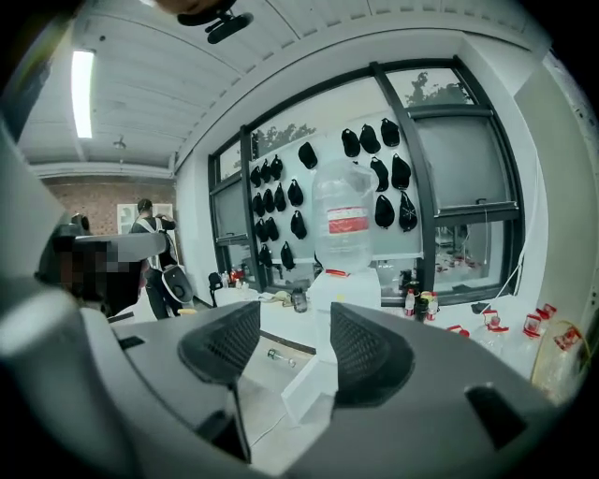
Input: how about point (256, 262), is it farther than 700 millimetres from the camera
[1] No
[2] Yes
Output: [2]
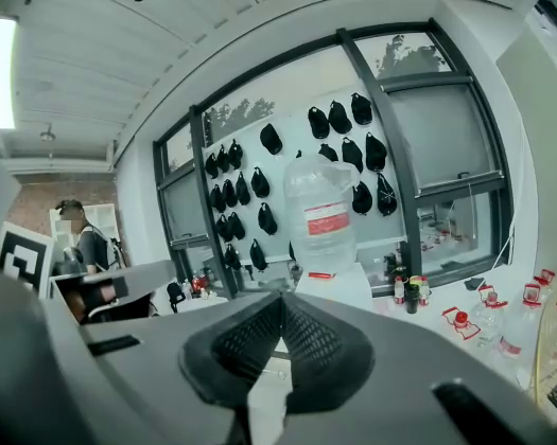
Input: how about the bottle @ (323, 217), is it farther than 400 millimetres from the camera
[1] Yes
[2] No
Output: [1]
